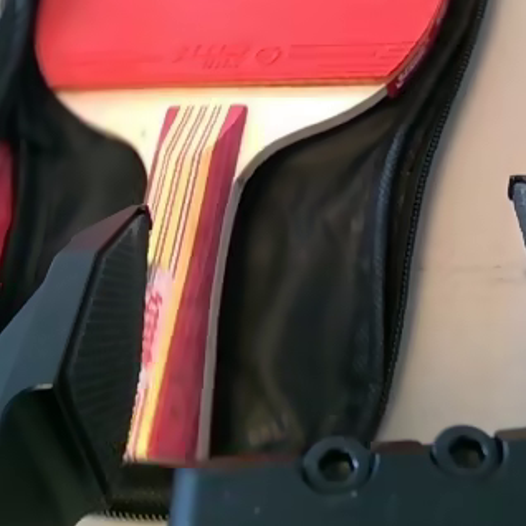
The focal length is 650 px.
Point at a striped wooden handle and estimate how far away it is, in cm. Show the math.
Pixel: (199, 144)
Edge pixels: (151, 458), (203, 106)
Size in the image = √((203 - 151)² + (458 - 106)²) = 356 px
Real size ≈ 10.0 cm
Distance from the camera = focal length × real size / size in the image = 650 × 10.0 / 356 = 18.3 cm
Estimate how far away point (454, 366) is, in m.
0.175
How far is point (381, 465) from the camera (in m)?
0.064
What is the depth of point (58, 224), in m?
0.204
